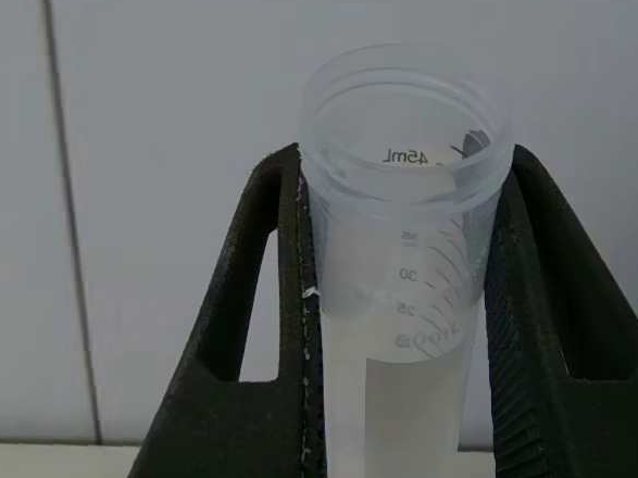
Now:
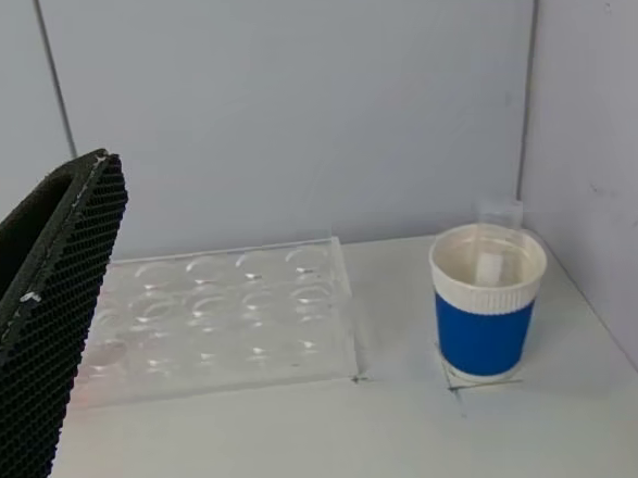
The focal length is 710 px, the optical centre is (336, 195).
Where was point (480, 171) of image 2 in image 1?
hidden
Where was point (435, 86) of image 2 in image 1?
hidden
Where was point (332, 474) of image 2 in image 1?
out of view
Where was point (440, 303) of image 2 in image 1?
out of view
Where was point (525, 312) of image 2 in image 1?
out of view
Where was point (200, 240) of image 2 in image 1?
hidden
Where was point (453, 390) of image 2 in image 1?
out of view
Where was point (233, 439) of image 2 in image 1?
out of view
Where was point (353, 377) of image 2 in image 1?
out of view
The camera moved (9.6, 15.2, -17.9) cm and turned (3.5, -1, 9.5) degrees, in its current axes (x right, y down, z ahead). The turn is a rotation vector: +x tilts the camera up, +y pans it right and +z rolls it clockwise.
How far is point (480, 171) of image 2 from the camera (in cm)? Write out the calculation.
Same point in image 1: hidden, so can't triangulate
Estimated depth ≈ 66.0 cm
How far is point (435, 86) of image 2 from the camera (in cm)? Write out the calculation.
Same point in image 1: hidden, so can't triangulate
Estimated depth ≈ 61.3 cm
